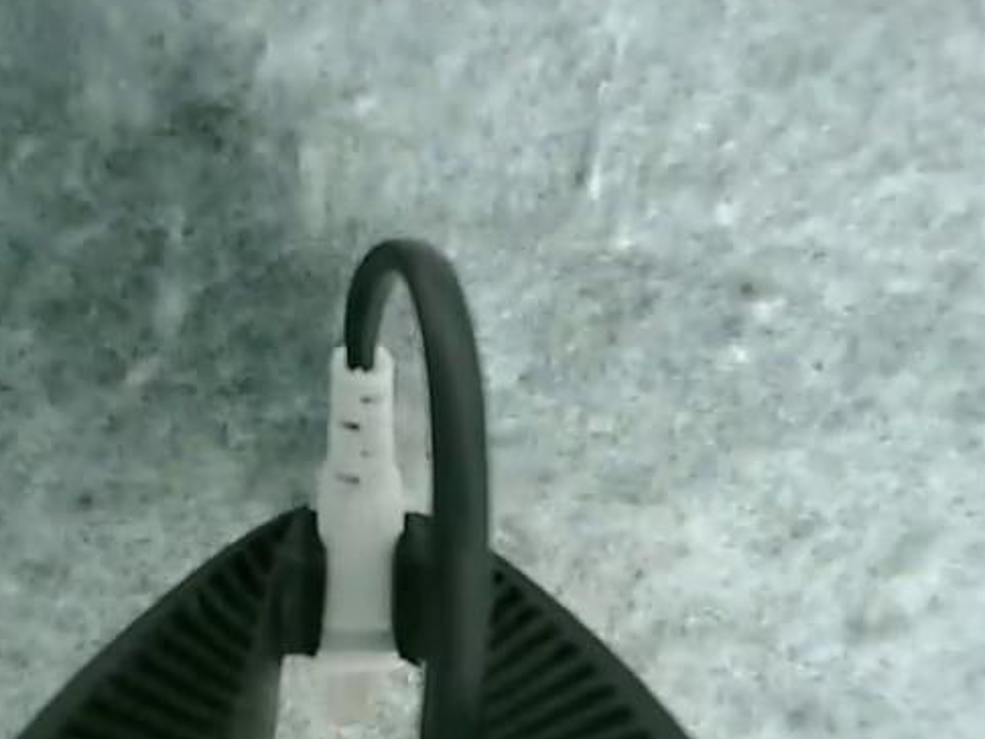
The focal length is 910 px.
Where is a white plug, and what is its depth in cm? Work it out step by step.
Pixel: (360, 465)
Edge pixels: (321, 533), (401, 533)
Size in the image = 401 - 321 = 80 px
True size: about 1.0 cm
Depth = focal length * true size / size in the image = 910 * 1.0 / 80 = 11.4 cm
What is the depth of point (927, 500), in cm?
14.8
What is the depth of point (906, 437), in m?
0.148
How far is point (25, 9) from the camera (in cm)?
14.9
